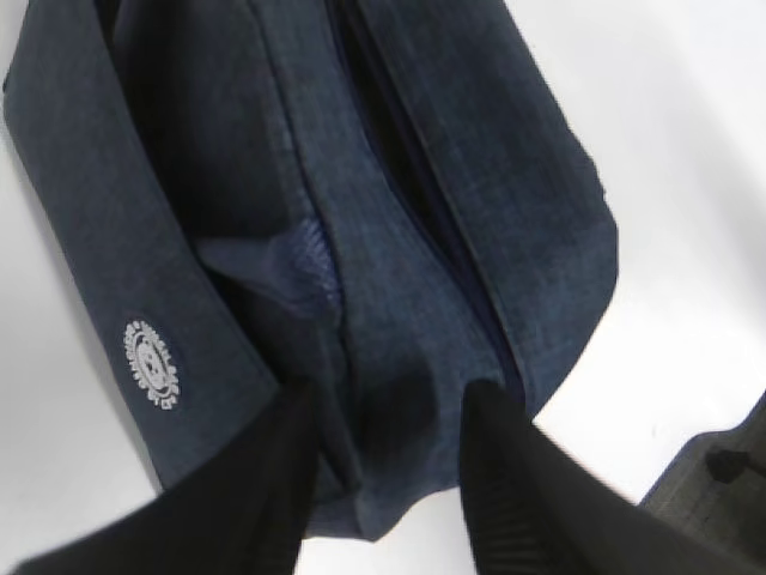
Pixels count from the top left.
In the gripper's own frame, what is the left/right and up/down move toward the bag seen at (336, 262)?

Move 12 millimeters to the left and 29 millimeters up.

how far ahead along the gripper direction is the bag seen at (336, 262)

15 millimeters or so.

